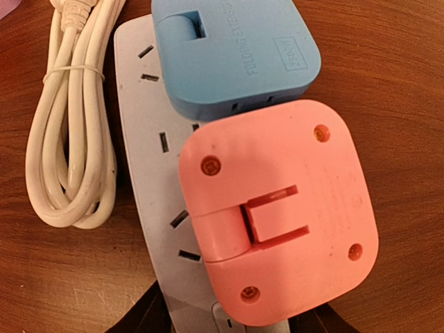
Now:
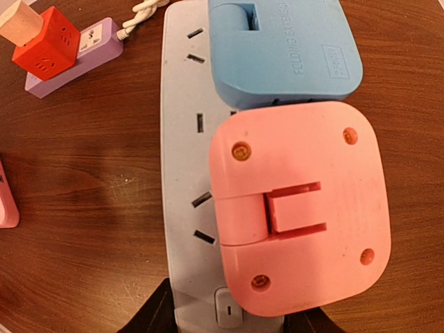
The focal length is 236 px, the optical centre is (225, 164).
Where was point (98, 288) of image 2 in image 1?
out of view
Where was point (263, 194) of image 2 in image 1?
moved
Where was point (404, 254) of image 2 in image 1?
[414, 271]
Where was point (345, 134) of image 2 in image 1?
moved
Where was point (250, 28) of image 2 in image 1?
moved
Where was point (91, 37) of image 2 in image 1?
out of view
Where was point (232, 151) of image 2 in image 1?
moved
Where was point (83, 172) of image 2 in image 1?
out of view
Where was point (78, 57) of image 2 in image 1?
out of view
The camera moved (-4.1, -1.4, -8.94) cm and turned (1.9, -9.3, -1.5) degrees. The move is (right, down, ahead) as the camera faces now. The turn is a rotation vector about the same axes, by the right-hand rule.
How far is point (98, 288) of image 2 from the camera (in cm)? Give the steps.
In image 1: out of view, so can't triangulate
Depth ~ 20.7 cm
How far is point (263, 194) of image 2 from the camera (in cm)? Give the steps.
In image 1: it moved, so can't triangulate
Depth ~ 6.6 cm
